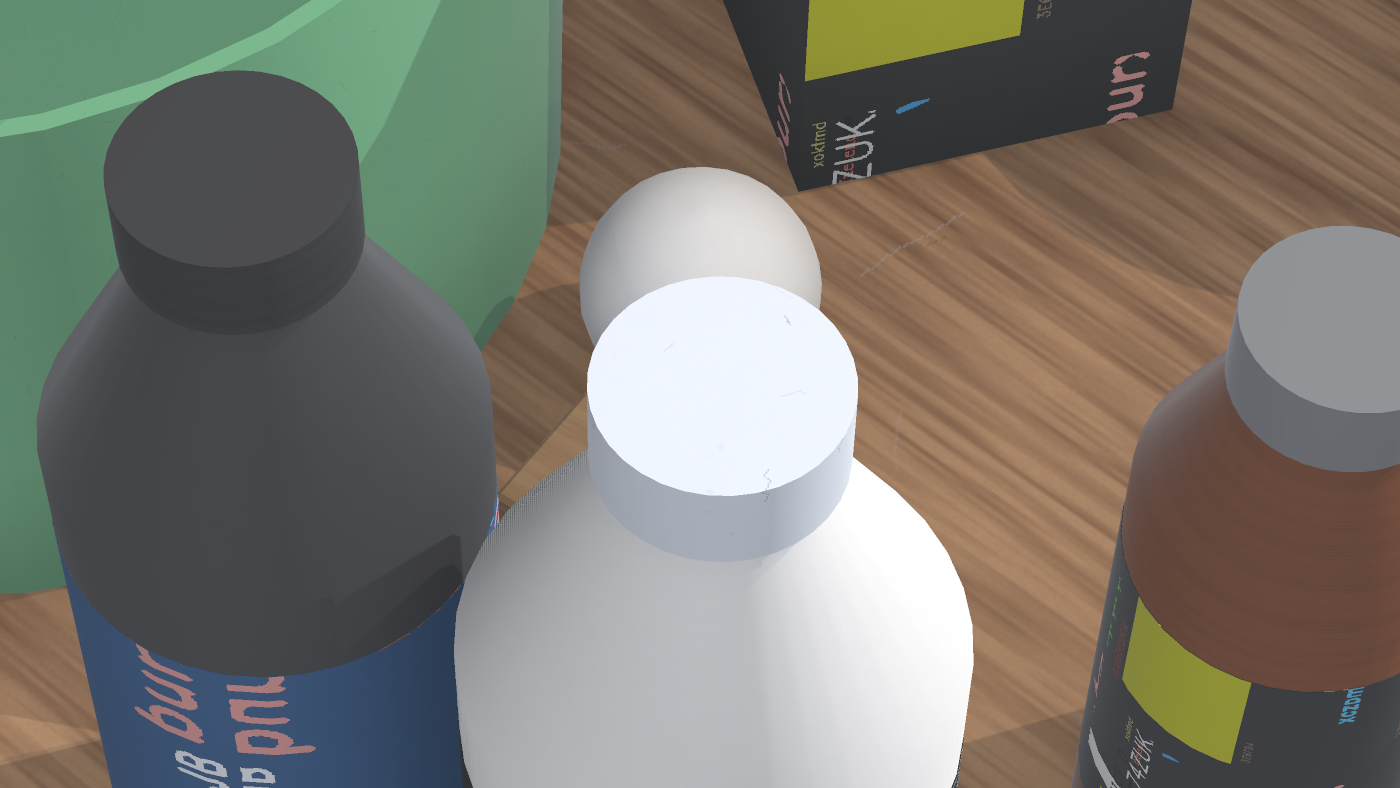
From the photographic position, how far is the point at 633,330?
0.418 metres

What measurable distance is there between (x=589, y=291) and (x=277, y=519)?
0.155 m

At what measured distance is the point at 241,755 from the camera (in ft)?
1.623

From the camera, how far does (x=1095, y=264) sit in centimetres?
64.5

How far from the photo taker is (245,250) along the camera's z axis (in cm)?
43.4

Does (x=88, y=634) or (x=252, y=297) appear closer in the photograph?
(x=252, y=297)

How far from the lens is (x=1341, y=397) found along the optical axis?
18.54 inches

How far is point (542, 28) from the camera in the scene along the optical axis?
1.971 ft

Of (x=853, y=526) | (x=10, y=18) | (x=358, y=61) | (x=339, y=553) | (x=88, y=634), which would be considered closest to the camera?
(x=853, y=526)

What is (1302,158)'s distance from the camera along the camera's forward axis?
65.9 centimetres

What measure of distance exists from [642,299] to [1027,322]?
0.225 m

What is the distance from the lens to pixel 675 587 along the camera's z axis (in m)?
0.423

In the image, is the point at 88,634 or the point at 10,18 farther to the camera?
the point at 10,18

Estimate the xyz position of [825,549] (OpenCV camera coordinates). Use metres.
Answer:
(0.014, 0.018, 0.426)

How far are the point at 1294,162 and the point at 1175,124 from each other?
22mm

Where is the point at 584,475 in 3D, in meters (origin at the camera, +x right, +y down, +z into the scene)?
(-0.013, 0.009, 0.435)

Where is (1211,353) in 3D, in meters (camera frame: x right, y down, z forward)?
(0.087, -0.007, 0.634)

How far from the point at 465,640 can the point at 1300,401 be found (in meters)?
0.109

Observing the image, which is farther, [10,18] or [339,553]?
[10,18]

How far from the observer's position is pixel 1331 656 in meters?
0.499

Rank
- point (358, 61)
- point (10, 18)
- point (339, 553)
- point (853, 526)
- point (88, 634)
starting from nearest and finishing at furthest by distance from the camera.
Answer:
1. point (853, 526)
2. point (339, 553)
3. point (88, 634)
4. point (358, 61)
5. point (10, 18)

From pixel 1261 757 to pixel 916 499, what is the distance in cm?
10.9

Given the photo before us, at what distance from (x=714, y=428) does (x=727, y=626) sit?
0.087 feet
